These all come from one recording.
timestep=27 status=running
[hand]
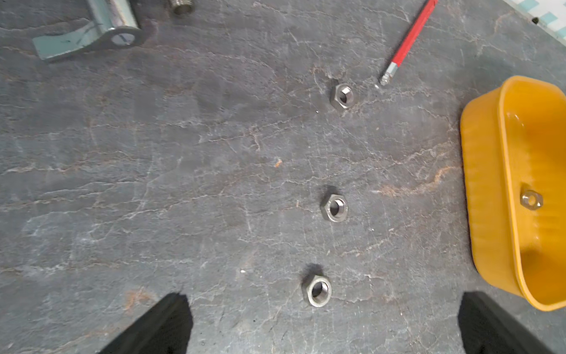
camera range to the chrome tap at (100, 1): 21 cm
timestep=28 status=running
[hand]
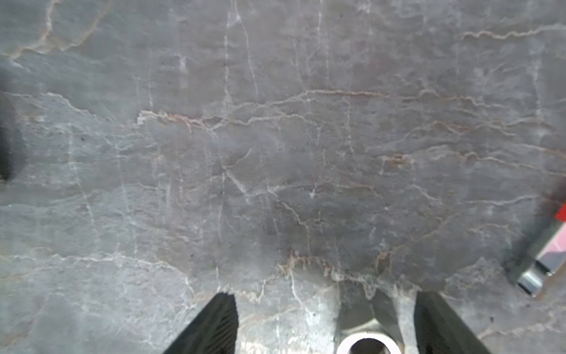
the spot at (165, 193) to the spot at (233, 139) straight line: 3 cm
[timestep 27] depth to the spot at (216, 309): 24 cm
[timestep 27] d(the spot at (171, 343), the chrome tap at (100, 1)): 22 cm
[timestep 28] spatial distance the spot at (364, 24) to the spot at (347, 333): 10 cm
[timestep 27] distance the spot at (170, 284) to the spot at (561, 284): 45 cm
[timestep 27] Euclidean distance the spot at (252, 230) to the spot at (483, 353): 19 cm
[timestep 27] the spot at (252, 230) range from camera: 25 cm
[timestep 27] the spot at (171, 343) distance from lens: 10 cm
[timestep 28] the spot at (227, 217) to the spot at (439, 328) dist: 8 cm
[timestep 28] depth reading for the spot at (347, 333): 10 cm
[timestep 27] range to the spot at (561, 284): 32 cm
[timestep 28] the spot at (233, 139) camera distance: 11 cm
